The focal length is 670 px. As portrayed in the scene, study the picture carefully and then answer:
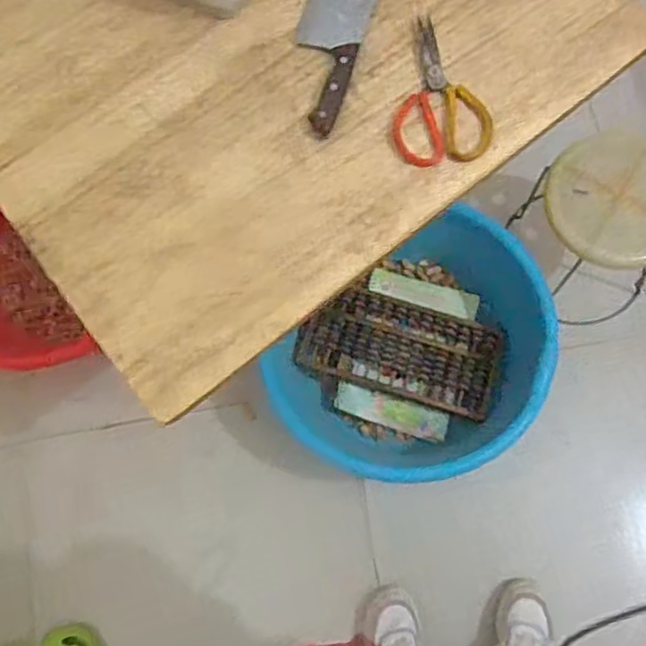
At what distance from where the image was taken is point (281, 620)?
3.832ft

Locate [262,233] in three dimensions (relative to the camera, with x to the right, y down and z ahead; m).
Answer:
(-0.068, -0.103, 0.779)

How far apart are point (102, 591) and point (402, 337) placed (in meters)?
0.679

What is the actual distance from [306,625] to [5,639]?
49.5 cm

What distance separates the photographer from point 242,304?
0.756 metres

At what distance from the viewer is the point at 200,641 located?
1.186 meters

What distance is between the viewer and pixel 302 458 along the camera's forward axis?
1185mm

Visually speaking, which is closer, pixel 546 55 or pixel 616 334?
pixel 546 55

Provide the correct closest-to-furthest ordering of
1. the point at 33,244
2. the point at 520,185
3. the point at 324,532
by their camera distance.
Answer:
1. the point at 33,244
2. the point at 324,532
3. the point at 520,185

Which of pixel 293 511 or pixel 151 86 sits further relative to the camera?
pixel 293 511

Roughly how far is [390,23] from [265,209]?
28.1 centimetres

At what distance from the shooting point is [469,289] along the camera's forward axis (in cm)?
120.1

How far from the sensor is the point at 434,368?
1.177 meters

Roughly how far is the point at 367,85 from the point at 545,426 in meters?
0.751

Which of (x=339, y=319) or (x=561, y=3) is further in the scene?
(x=339, y=319)

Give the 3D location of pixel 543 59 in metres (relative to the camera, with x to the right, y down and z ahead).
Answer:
(0.268, -0.319, 0.798)

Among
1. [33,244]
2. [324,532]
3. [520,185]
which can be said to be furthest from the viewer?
[520,185]

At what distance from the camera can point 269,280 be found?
2.503ft

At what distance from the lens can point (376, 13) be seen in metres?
0.824

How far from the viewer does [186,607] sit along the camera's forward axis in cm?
119.9

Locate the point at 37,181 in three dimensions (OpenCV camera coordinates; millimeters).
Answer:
(-332, -165, 807)

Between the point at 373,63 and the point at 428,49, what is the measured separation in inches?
2.73

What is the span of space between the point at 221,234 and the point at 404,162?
227 millimetres
